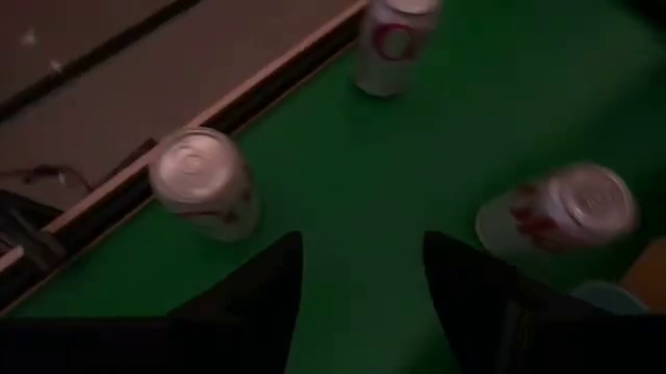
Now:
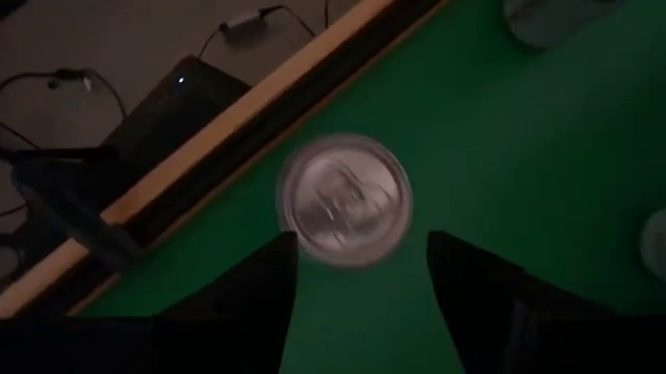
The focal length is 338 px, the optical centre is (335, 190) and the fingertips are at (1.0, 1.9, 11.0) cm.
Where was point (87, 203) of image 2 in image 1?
[26, 216]
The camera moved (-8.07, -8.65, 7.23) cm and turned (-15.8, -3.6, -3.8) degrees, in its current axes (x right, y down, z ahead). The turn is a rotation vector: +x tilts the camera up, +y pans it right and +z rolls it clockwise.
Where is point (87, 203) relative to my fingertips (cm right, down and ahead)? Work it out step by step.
In image 1: (26, 216)
Lens distortion: small
Corrected for the turn = (26, 216) rotated by (15.8, 3.6, 3.8) degrees = (58, 103)
Disparity in y = 103 − 203 = -100 px
Pixels from centre = 103 − 190 = -87 px
Depth = (focal length × move down − pixels from centre × move ahead) / disparity = (338 × (-8.65) − (-87) × 7.23) / (-100) = (-2923.7 − (-629.01)) / (-100) = -2294.69 / (-100) = 22.9 cm
Right of the camera ≈ -17.0 cm
Down from the camera ≈ 0.9 cm
From the fingertips = (right, down, depth) − fingertips = (-17.0, 0.9, 22.9) − (1.0, 1.9, 11.0) = (-18.0, -1.0, 11.9) cm
Between the fingers? no
